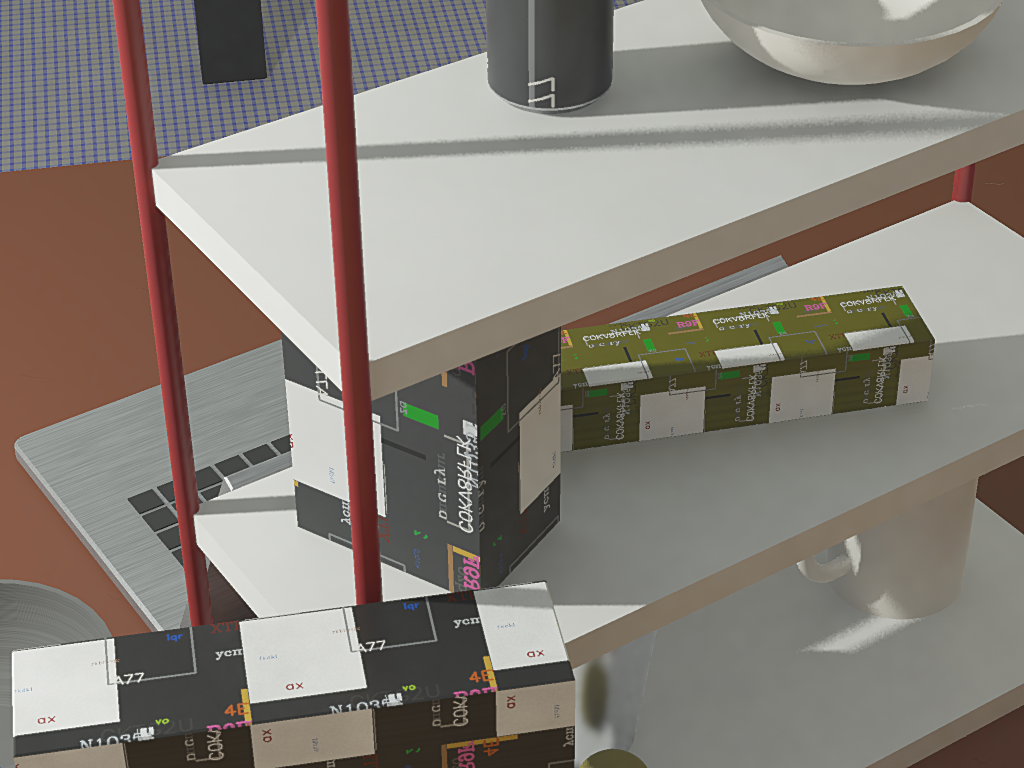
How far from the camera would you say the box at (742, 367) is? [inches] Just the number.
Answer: 42.2
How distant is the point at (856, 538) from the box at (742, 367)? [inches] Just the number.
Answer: 8.0
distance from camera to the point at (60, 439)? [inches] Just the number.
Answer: 54.9
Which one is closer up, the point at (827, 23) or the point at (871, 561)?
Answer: point at (827, 23)
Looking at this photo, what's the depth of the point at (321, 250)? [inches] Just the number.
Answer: 34.9
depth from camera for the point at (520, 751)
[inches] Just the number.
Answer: 34.1
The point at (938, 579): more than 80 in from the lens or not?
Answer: no
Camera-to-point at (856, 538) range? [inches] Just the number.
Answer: 48.6
